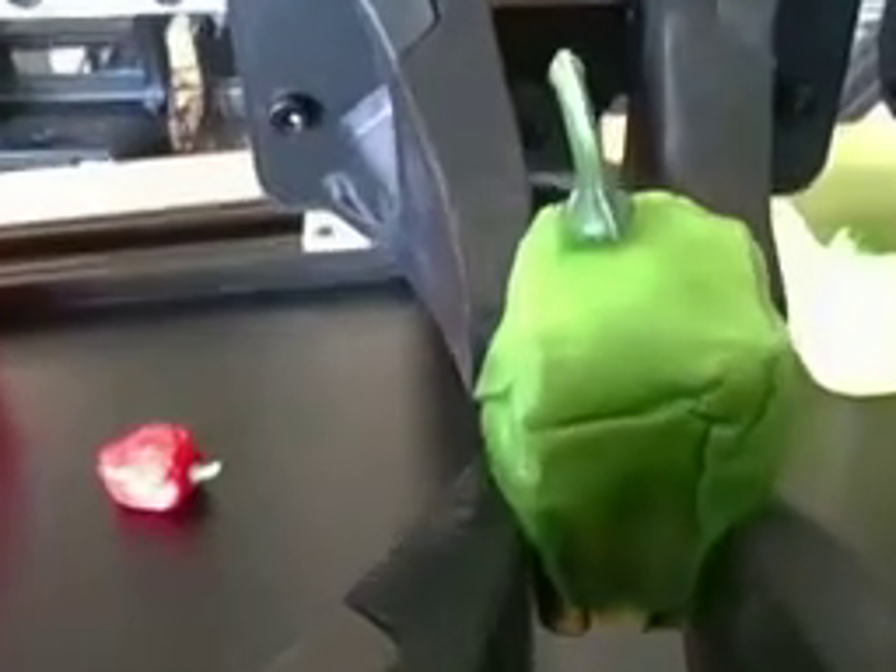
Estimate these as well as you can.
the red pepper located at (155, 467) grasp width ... 1.4 inches
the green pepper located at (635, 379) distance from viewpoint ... 3.4 inches
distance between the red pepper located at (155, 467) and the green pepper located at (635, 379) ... 14.4 inches
